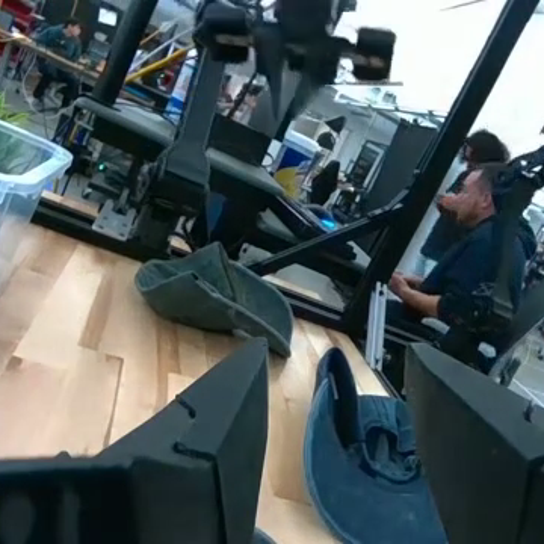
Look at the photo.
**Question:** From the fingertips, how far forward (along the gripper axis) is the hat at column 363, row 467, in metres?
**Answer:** 0.27 metres

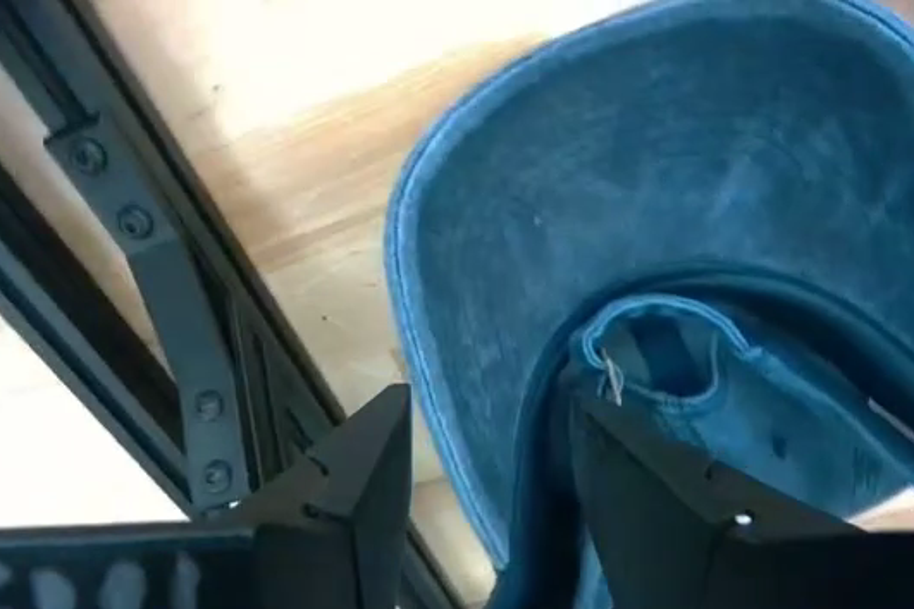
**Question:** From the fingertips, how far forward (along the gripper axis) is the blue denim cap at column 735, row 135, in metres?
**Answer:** 0.07 metres

